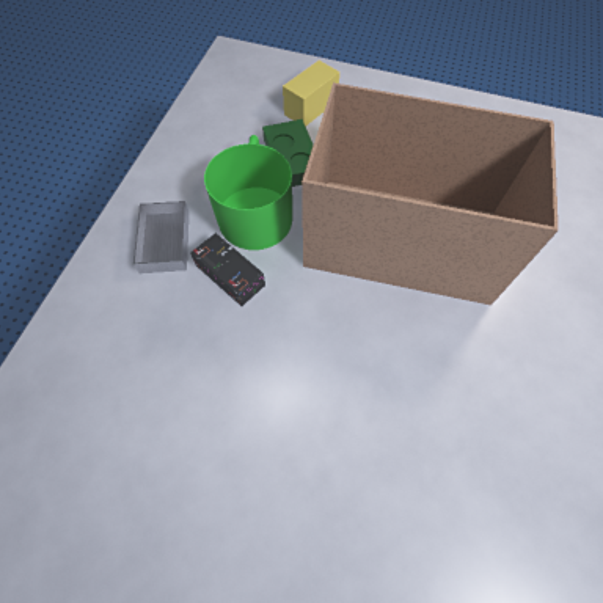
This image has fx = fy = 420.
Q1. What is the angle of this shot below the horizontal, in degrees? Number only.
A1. 63

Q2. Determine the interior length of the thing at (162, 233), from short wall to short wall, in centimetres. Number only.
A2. 7.9

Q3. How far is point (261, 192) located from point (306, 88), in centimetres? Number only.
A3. 15.6

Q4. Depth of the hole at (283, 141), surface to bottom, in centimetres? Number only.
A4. 0.3

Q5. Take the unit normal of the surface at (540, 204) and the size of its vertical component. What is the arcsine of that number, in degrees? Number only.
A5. 0

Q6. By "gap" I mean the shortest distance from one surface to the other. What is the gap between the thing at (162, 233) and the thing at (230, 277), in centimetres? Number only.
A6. 1.0

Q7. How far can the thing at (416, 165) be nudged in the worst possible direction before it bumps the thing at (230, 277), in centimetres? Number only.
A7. 4.8

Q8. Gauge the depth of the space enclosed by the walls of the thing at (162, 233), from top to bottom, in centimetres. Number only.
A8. 1.8

